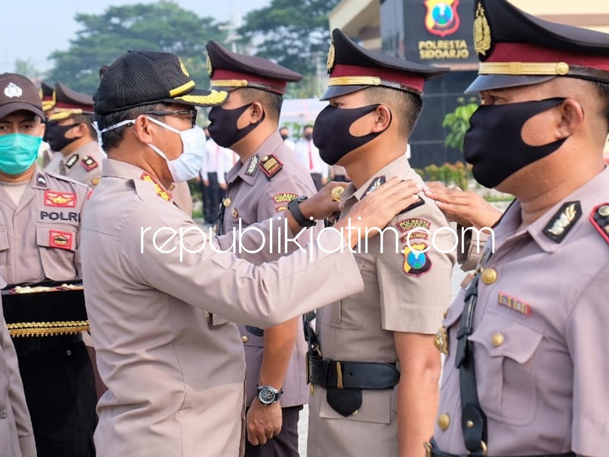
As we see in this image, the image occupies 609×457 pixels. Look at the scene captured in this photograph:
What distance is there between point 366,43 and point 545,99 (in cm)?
3812

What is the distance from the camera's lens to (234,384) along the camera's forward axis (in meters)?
3.00

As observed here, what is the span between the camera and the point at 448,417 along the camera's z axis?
2.20m

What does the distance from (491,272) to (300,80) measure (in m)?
3.10

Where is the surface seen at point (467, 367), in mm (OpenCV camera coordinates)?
(400, 342, 2159)

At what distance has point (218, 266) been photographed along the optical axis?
108 inches

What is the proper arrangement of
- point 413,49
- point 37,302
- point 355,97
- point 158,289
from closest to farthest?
point 158,289 → point 355,97 → point 37,302 → point 413,49

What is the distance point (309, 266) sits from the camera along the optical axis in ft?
9.11

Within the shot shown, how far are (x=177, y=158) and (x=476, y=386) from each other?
4.80 feet

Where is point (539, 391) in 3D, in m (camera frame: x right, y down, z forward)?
(0.53, 0.37, 1.98)

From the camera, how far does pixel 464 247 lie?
3274 millimetres

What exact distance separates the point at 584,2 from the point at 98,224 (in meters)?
27.0

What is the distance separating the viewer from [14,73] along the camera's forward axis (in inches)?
201

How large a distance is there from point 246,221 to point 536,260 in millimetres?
2370

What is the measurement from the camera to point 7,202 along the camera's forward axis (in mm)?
4845

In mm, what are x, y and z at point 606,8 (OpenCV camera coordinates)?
(9379, -6818, 27206)

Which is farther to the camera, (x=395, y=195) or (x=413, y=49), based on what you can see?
(x=413, y=49)

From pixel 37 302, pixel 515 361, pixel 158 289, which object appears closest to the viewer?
pixel 515 361

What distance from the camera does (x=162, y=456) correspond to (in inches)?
111

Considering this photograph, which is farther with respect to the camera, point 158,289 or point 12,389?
point 12,389

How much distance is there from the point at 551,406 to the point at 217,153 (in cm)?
1597

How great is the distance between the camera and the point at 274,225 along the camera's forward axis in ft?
11.9

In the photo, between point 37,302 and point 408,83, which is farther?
point 37,302
